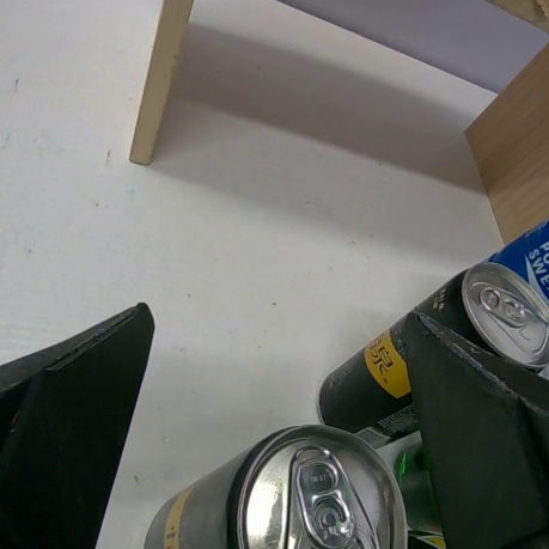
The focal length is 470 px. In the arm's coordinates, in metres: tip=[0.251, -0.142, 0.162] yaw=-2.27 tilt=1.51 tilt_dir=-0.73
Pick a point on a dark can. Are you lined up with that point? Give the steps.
Dark can: at (297, 501)
Where the gripper would land, going straight down: (165, 439)
Error right in the picture ≈ 0.013 m
Error up in the picture ≈ -0.050 m
Picture right, in the arm's axes = (cos(yaw), sin(yaw)) = (cos(-2.27), sin(-2.27)) = (-0.644, -0.765)
Picture up, in the arm's axes = (-sin(yaw), cos(yaw)) = (0.765, -0.644)
Move = error right * picture right + error up * picture up = 0.013 * (-0.644, -0.765) + (-0.050) * (0.765, -0.644) = (-0.047, 0.022) m
Target = tip + move = (0.251, -0.142) + (-0.047, 0.022) = (0.204, -0.120) m
Distance to move = sqrt((-0.047)^2 + 0.022^2) = 0.052 m
Lined up (within 0.02 m)? 0.052 >= 0.02, so no
